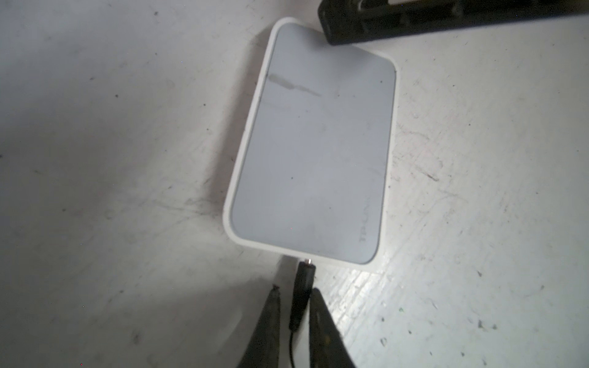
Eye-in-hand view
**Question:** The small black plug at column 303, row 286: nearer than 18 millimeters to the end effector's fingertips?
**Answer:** Yes.

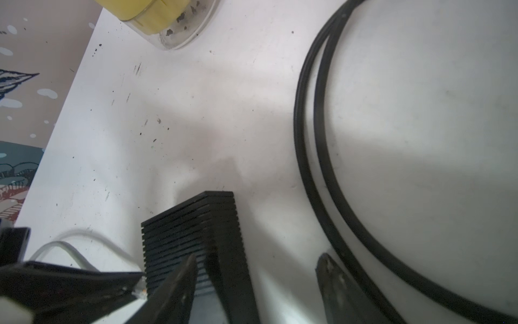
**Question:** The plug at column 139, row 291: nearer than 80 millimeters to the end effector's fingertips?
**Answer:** No.

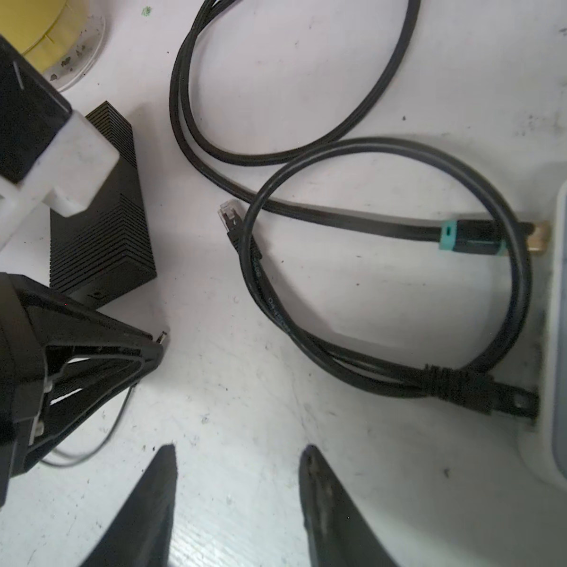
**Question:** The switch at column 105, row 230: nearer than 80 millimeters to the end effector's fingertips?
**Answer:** No.

